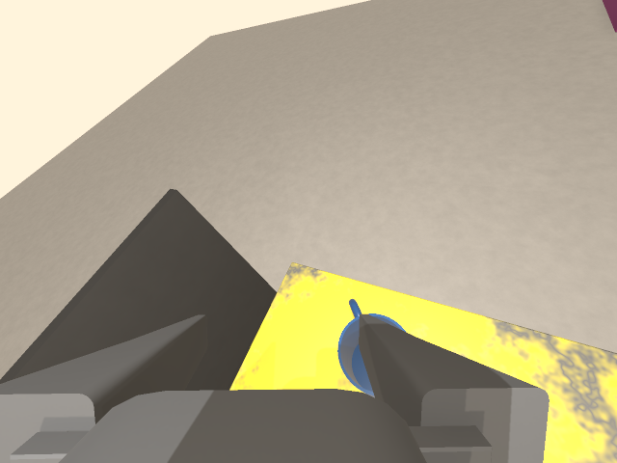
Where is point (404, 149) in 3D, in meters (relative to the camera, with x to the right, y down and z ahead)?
(0.592, -0.503, 1.510)

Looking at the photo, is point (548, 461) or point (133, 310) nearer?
point (548, 461)

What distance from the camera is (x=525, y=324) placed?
854mm

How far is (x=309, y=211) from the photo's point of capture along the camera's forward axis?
56.09 inches

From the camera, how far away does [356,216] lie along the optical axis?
131.6cm

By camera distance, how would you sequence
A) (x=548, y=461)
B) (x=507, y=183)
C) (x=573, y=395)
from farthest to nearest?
(x=507, y=183) > (x=573, y=395) > (x=548, y=461)

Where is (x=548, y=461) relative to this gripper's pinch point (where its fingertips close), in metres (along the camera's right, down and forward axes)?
(0.258, 0.187, 0.131)

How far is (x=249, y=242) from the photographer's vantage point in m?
1.412

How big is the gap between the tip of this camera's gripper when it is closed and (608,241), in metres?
1.413

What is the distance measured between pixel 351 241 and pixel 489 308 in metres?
0.607

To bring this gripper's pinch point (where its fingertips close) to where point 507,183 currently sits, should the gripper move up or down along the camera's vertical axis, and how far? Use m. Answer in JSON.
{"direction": "up", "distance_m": 0.281}

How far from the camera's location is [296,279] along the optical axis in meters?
0.448

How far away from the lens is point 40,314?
1.529 meters

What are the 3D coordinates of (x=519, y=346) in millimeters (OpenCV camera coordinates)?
(266, 145, 309)

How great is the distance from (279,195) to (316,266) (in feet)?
1.959

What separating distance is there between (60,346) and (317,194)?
4.209 feet

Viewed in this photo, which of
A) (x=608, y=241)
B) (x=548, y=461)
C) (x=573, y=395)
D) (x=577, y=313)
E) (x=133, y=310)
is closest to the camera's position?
(x=548, y=461)

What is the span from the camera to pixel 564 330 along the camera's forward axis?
0.817 m

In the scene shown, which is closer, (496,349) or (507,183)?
(496,349)

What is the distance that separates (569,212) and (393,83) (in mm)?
1524

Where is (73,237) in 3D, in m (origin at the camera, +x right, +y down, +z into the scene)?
(-1.853, 0.049, 1.930)

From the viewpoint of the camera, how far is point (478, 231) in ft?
3.578

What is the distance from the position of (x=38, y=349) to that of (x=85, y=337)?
47 millimetres

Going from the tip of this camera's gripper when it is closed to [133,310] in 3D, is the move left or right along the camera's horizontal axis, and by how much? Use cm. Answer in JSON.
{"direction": "left", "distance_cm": 27.7}

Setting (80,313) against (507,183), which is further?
(507,183)

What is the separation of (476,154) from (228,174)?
162.5 centimetres

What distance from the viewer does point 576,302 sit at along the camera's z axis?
2.795 feet
